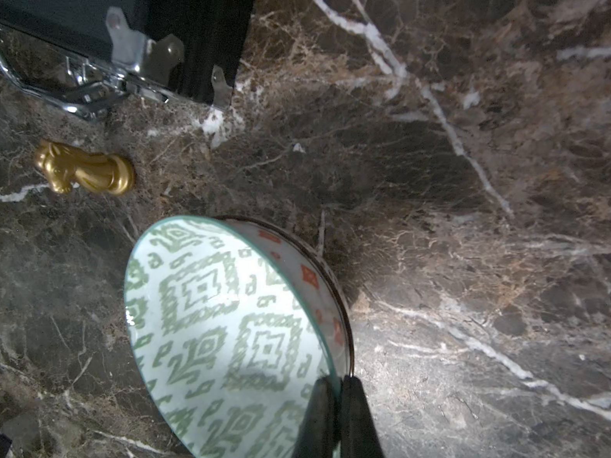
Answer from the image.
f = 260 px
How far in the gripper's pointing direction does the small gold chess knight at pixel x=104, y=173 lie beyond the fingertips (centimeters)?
12.1
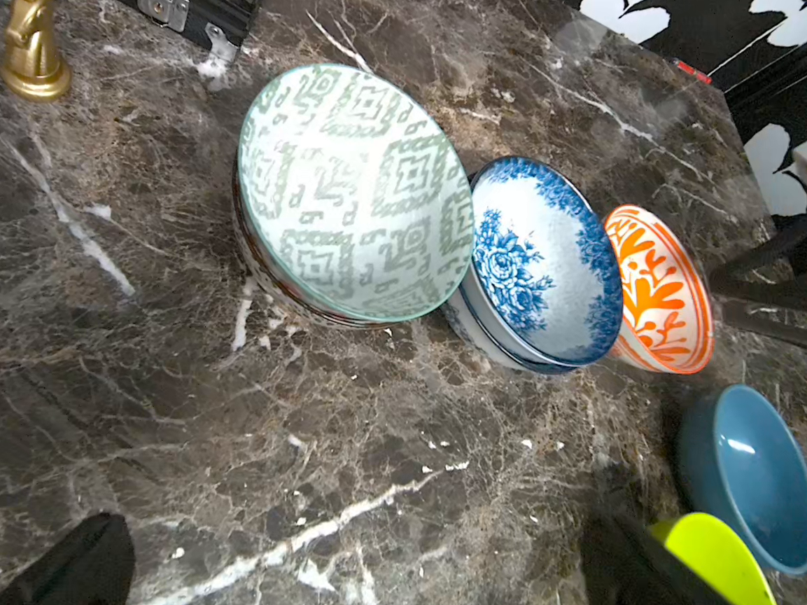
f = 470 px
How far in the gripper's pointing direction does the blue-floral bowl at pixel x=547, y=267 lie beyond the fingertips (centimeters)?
21.3
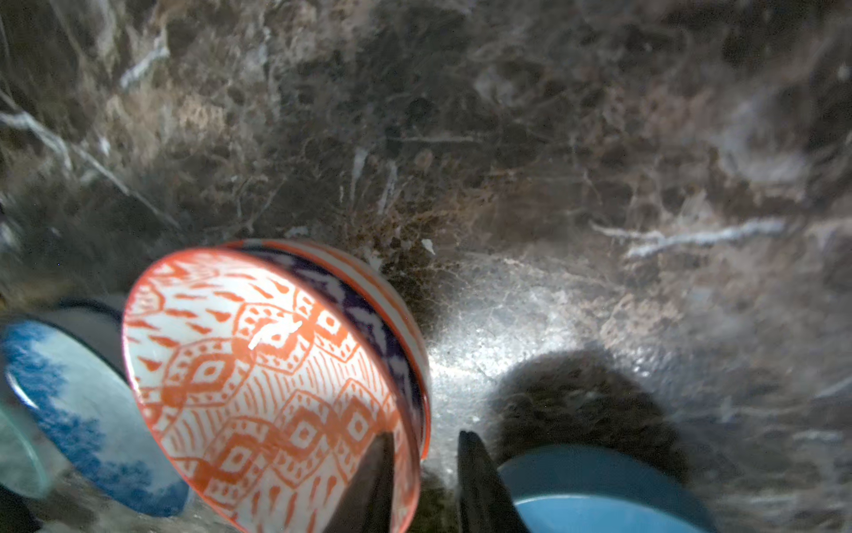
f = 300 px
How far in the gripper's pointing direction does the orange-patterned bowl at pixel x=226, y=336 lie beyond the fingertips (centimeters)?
3.0
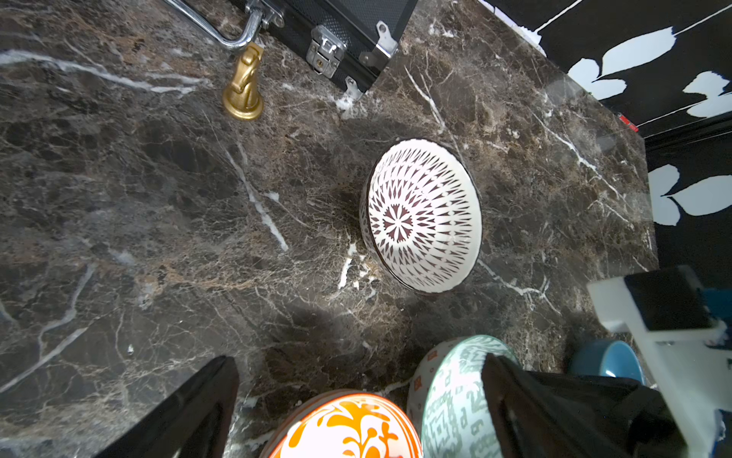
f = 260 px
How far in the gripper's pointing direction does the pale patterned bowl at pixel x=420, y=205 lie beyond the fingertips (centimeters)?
14.6
